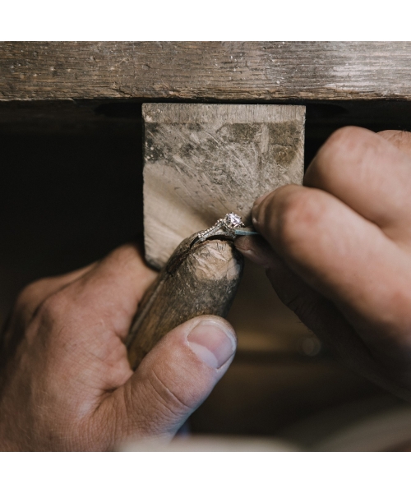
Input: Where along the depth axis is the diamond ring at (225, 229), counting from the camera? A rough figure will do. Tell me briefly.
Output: 22 cm, roughly.
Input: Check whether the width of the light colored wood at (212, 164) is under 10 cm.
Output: Yep
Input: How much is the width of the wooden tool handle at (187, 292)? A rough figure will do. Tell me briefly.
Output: Something like 3 cm.
